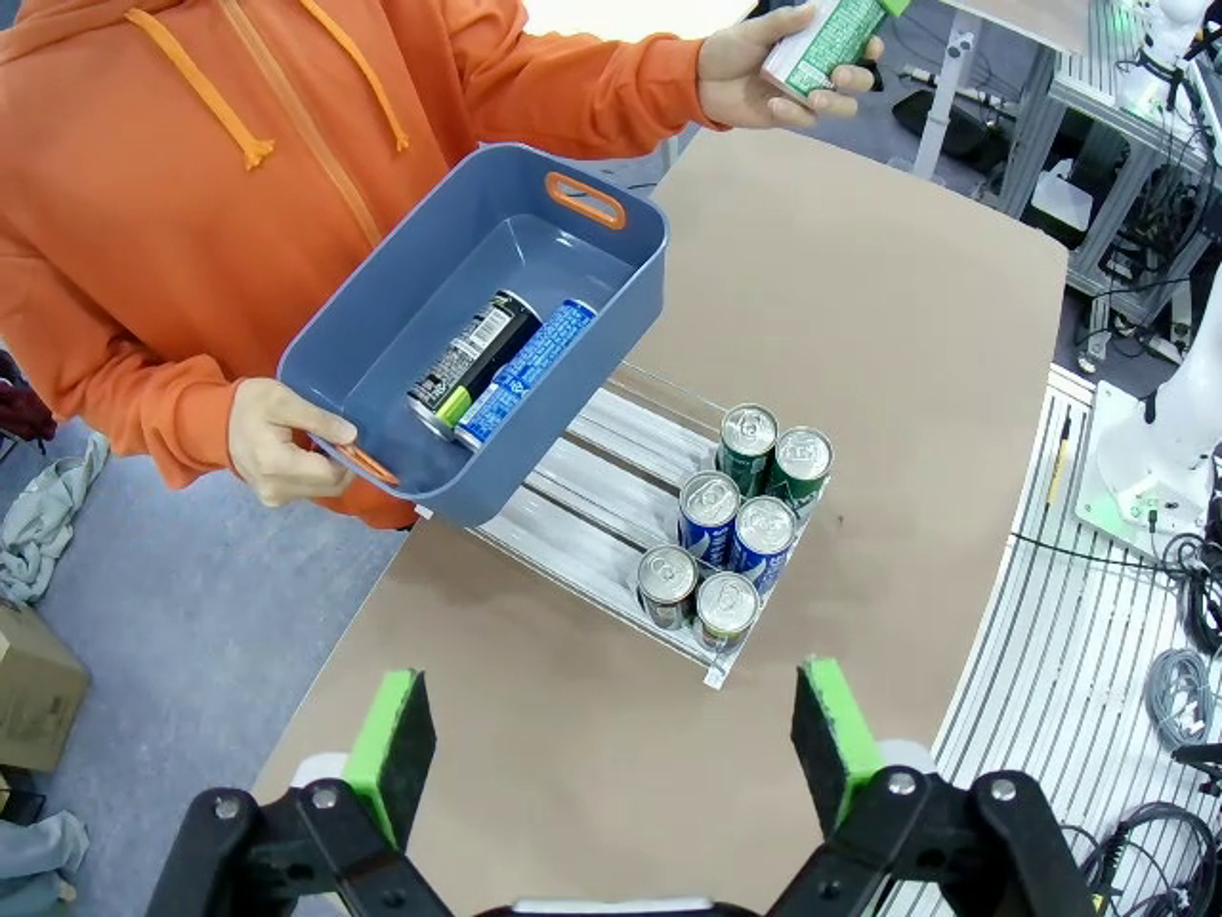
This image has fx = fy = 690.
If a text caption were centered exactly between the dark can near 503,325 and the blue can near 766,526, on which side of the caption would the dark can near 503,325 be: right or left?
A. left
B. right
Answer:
A
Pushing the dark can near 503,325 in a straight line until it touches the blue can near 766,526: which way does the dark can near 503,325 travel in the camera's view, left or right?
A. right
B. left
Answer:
A
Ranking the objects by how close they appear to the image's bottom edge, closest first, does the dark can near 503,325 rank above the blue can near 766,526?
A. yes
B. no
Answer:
B
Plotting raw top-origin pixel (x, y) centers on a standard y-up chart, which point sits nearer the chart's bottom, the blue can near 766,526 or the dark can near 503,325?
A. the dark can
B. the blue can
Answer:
A
